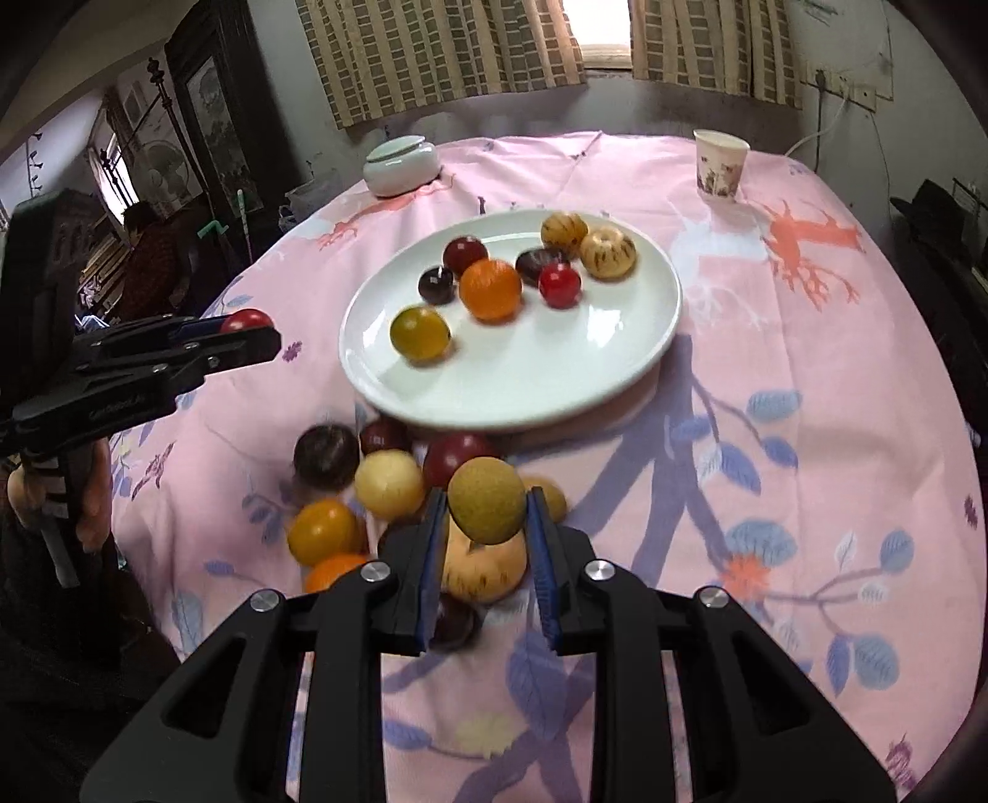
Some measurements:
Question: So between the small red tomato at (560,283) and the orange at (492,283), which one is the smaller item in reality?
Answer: The small red tomato

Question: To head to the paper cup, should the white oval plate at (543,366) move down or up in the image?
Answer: Up

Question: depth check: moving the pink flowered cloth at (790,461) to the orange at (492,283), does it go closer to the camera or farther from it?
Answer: Farther

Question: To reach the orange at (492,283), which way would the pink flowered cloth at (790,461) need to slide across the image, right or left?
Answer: Left

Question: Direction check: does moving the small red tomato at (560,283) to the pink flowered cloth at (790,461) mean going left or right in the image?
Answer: Right

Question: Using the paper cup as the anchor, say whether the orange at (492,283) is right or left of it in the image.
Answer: Left

